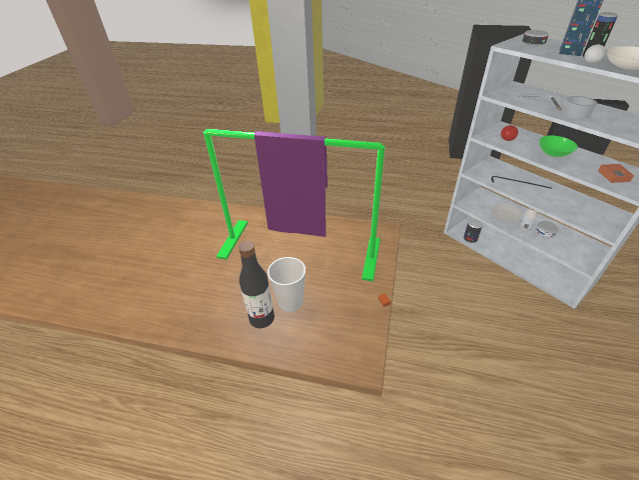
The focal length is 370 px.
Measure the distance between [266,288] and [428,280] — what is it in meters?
1.218

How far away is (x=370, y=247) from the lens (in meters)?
0.977

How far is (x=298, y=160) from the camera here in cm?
84.6

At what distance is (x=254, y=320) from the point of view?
0.843 meters

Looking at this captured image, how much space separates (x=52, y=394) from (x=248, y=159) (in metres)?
1.828

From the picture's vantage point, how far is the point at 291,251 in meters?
1.048

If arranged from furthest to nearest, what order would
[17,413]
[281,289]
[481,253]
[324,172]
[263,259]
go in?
[481,253]
[17,413]
[263,259]
[324,172]
[281,289]

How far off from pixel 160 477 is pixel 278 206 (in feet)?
3.268

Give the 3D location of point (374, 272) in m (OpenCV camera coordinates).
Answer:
(0.145, 0.085, 0.974)

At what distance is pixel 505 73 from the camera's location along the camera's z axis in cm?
159.1

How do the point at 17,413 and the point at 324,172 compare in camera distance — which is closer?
the point at 324,172

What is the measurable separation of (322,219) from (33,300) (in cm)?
75.9

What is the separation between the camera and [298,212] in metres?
0.944

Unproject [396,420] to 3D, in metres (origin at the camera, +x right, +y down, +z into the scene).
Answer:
(0.276, 0.644, 1.334)

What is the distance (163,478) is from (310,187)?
1.079 meters

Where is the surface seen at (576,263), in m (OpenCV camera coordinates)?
(1.101, 0.101, 1.600)

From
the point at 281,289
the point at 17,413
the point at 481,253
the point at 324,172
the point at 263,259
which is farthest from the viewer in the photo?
the point at 481,253

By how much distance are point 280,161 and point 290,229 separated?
199 mm

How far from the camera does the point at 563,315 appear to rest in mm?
1645

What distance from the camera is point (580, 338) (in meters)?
1.558

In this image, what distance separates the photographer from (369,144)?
2.581 ft

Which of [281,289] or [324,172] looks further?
[324,172]
